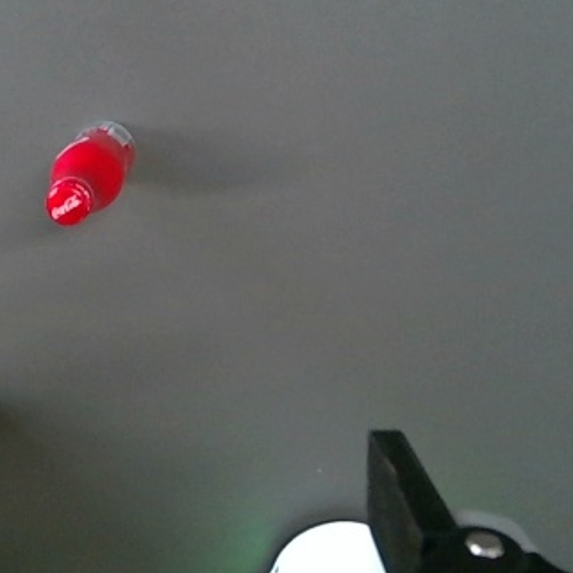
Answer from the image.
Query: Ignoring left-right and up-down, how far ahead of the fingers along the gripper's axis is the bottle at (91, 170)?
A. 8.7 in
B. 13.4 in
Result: B
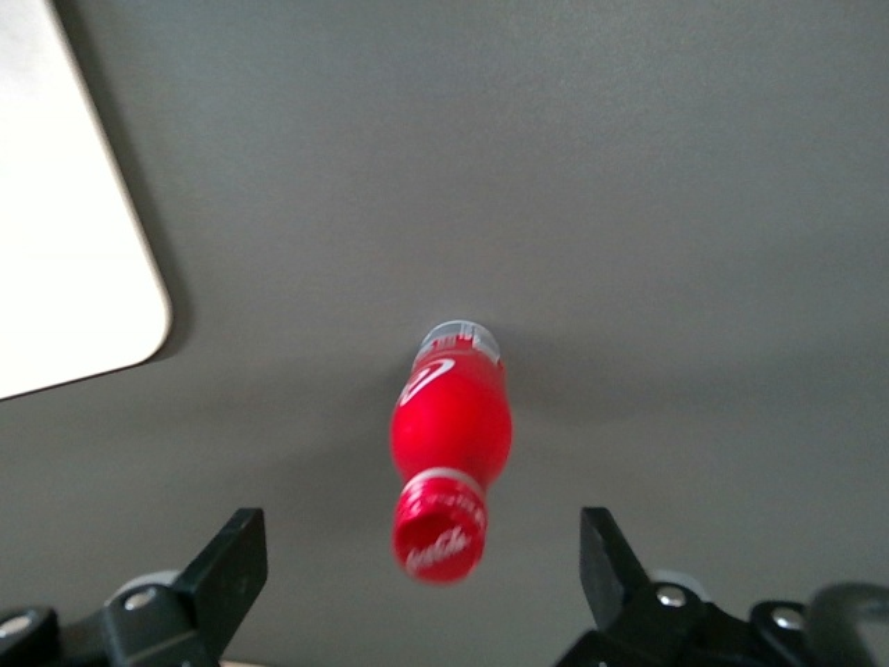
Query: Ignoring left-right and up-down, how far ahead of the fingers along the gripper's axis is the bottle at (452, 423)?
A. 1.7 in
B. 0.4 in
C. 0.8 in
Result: A
